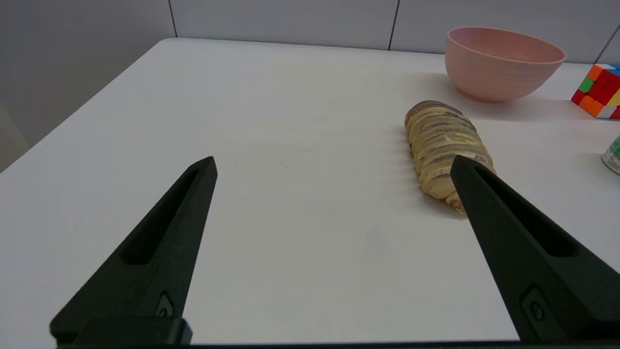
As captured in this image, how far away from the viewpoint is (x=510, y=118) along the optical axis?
16.31 inches

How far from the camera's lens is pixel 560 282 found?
69 millimetres

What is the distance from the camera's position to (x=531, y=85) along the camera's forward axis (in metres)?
0.374

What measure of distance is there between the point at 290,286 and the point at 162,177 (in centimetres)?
16.4

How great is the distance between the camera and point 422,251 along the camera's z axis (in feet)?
0.789

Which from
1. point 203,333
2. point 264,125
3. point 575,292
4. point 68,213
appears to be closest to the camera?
point 575,292

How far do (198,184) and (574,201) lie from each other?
34.6 centimetres

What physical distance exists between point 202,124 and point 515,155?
35.6 centimetres

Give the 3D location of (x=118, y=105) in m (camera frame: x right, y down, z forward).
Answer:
(-0.241, -0.089, 0.380)

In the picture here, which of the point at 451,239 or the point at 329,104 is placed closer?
the point at 451,239

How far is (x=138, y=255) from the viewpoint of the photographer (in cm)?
7.7

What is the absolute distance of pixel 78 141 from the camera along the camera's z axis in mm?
322

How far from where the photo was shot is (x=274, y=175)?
299mm

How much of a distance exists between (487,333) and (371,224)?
0.107m

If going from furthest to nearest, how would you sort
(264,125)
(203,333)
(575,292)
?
(264,125) → (203,333) → (575,292)

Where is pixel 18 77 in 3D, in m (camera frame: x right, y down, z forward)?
(-0.587, -0.201, 0.615)

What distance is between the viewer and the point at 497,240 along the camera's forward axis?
0.093 metres

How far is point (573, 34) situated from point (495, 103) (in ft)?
1.003

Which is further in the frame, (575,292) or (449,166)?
(449,166)

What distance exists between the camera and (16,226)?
0.776 ft

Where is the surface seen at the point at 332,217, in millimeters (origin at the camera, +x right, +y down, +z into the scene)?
(14, 33, 262)

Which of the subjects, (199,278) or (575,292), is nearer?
(575,292)

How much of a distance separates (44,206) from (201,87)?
0.783 feet
